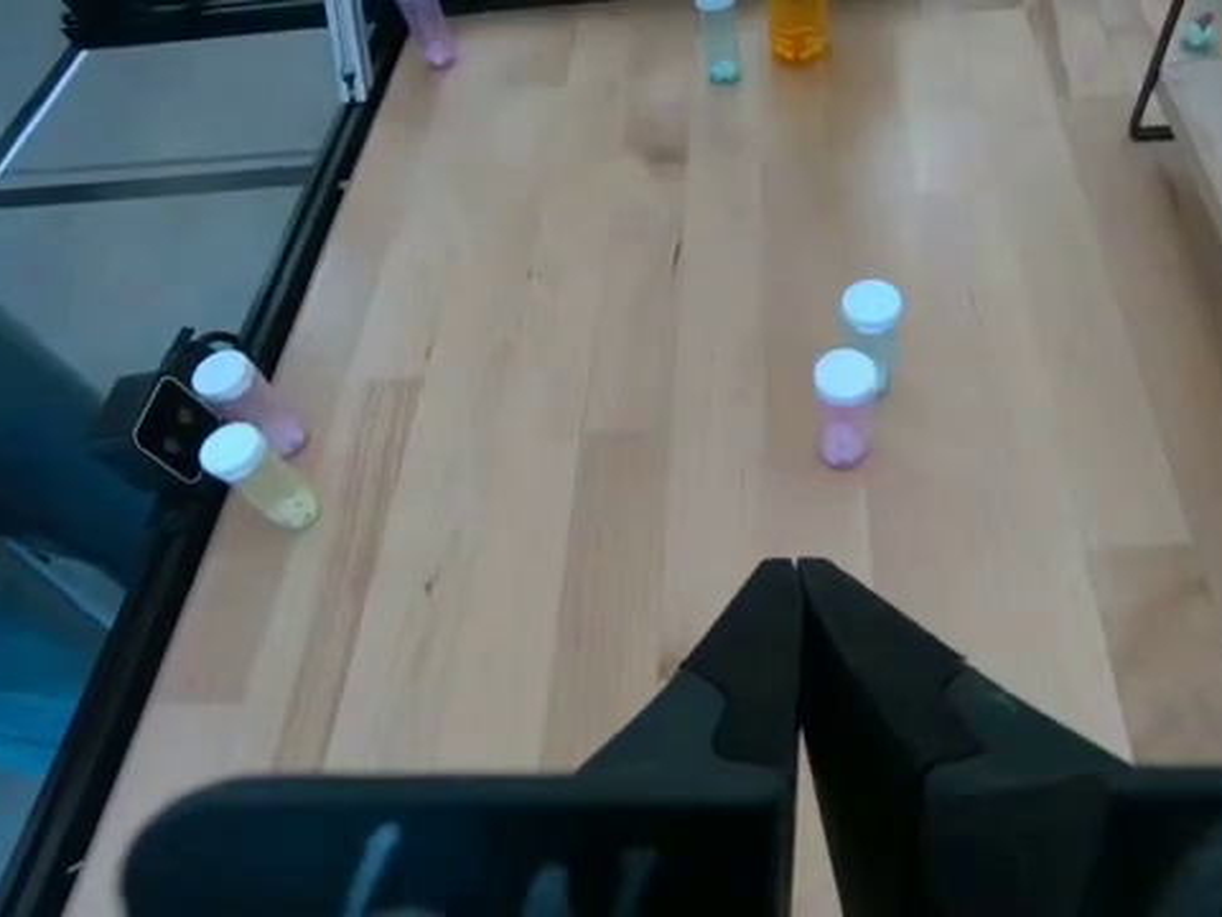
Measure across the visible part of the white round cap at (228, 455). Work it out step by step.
Physical size ≈ 2.7 cm
Endpoints: (211, 473), (256, 428)
Apparent size = √((256 - 211)² + (473 - 428)²) = 64 px
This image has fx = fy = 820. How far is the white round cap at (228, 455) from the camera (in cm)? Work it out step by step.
Distance from the camera = focal length × physical size / apparent size = 820 × 2.7 / 64 = 34.6 cm
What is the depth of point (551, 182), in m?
0.538
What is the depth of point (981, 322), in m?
0.437
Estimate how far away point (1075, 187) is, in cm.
48.3
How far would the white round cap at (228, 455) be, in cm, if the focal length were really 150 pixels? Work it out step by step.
Distance from the camera = focal length × physical size / apparent size = 150 × 2.7 / 64 = 6.3 cm
